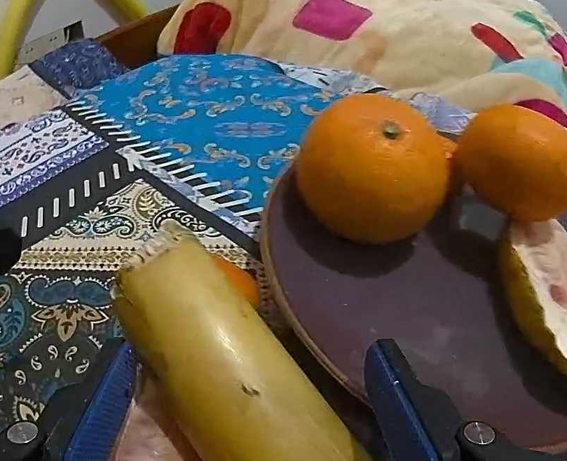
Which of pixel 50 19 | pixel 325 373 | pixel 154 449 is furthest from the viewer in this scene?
pixel 50 19

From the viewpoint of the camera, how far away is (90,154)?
0.238 metres

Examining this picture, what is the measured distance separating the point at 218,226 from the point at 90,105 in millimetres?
159

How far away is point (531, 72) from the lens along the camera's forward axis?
399 mm

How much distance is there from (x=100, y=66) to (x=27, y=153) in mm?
360

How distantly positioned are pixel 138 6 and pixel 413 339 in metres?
1.419

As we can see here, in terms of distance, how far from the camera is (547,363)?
151mm

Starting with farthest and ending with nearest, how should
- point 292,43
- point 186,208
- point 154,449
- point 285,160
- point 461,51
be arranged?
point 292,43
point 461,51
point 285,160
point 186,208
point 154,449

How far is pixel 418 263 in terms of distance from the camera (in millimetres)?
191

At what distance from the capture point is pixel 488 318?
0.171 m

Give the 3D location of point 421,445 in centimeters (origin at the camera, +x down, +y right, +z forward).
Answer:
(4.1, 2.7, 7.3)

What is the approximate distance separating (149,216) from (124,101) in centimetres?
12.5

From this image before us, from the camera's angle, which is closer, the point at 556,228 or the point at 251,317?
the point at 251,317

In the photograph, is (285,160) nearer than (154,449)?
No

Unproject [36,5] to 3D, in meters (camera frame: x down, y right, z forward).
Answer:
(-0.642, -0.675, 0.950)

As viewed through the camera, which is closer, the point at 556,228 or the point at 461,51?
the point at 556,228

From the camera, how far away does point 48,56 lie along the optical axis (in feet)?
1.695

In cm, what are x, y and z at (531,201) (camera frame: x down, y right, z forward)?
(-1.3, 11.1, 17.0)

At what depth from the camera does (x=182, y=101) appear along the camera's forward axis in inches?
11.37

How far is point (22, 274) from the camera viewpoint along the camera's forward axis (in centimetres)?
17.0

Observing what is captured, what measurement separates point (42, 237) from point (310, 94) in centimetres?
20.1

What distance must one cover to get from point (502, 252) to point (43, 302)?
0.205m

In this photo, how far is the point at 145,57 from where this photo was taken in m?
0.657
